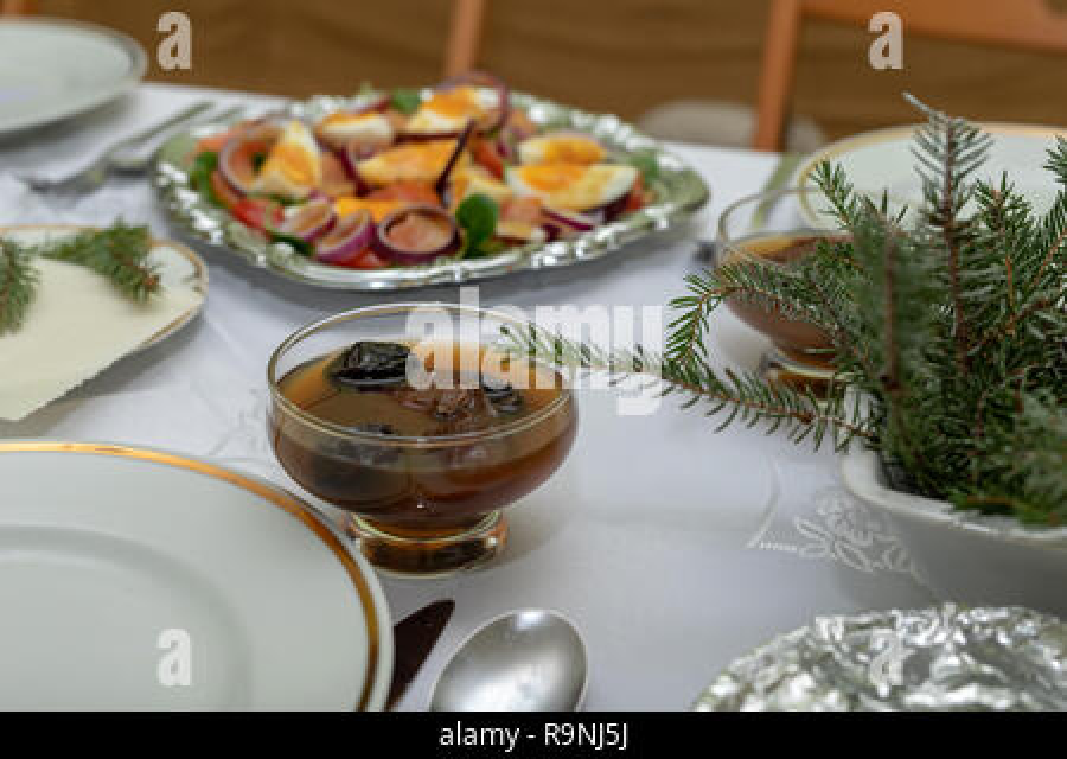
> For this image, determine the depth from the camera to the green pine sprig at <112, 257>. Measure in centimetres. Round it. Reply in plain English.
Depth: 89 cm.
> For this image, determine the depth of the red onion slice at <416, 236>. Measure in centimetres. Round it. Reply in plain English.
Depth: 97 cm.
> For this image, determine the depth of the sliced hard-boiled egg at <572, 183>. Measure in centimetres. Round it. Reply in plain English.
Depth: 102 cm.
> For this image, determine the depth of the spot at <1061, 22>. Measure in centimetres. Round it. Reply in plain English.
Depth: 126 cm.
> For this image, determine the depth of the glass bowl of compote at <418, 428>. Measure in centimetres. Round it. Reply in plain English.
Depth: 73 cm.
